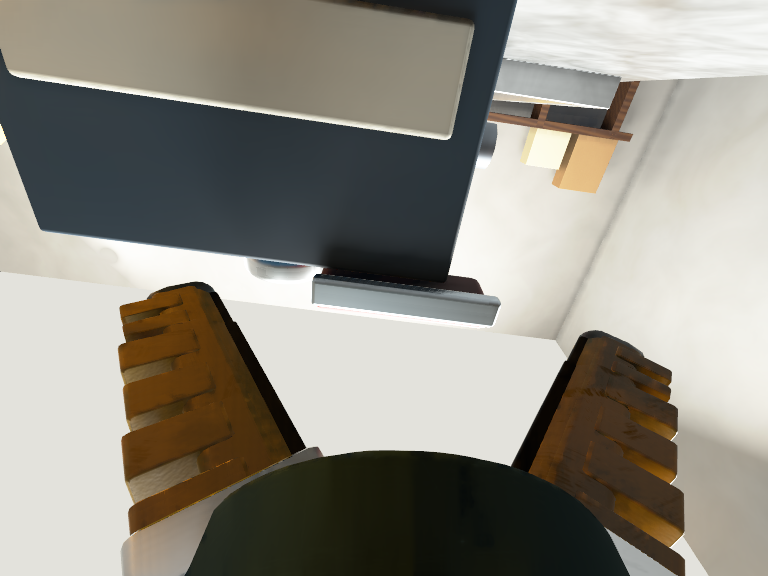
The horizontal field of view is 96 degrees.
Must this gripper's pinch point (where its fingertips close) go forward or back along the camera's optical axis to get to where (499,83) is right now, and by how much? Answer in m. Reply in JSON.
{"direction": "forward", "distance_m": 0.423}

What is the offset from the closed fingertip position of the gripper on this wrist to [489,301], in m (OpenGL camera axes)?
(0.034, 0.014, -0.010)

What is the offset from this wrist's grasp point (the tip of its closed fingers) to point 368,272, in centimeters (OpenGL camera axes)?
(-1.0, 2.5, -1.3)

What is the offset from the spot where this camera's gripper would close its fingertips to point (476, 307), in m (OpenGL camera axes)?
(0.030, 0.012, -0.010)

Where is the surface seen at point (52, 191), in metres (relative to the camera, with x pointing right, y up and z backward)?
(-0.112, 0.033, -0.118)

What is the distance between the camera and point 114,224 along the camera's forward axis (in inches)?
4.84

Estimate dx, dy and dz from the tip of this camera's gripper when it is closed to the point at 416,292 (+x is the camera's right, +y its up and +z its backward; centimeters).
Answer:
(0.8, 1.7, -0.8)

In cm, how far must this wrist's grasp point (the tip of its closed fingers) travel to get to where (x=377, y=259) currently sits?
3.2

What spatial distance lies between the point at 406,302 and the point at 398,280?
0.02 meters

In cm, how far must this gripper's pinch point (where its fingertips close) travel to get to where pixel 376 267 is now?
3.0

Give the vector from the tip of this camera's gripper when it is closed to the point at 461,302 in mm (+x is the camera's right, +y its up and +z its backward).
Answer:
(24, 14, -9)

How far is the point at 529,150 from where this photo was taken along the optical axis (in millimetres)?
1919

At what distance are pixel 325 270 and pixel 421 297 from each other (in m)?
0.04

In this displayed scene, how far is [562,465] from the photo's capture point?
0.07 metres

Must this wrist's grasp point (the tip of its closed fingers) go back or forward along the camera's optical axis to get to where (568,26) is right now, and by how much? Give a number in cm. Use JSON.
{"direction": "forward", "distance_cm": 17.3}

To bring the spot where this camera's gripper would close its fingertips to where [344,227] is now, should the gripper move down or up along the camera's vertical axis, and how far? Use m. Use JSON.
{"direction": "up", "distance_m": 0.040}

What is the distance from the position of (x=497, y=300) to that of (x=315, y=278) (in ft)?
0.22

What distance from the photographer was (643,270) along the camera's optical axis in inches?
76.64

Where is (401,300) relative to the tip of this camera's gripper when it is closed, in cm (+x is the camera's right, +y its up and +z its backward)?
(0.2, 1.4, -0.9)

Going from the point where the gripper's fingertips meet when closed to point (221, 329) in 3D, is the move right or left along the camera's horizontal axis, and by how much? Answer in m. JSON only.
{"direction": "left", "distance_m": 0.045}
